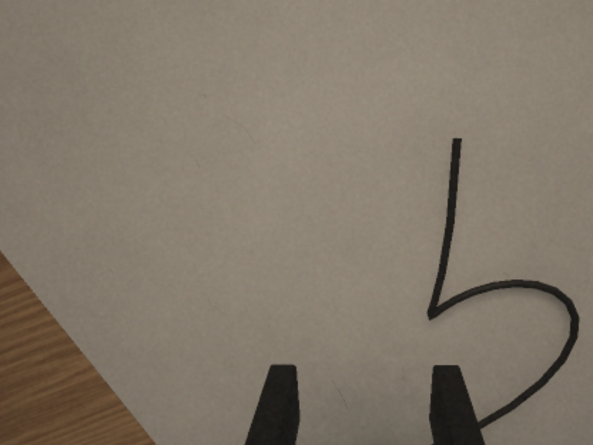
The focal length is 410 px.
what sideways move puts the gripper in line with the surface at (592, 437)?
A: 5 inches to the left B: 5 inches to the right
B: 5 inches to the right

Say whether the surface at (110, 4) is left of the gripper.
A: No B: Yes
B: Yes

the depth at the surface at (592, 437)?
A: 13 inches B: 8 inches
B: 8 inches

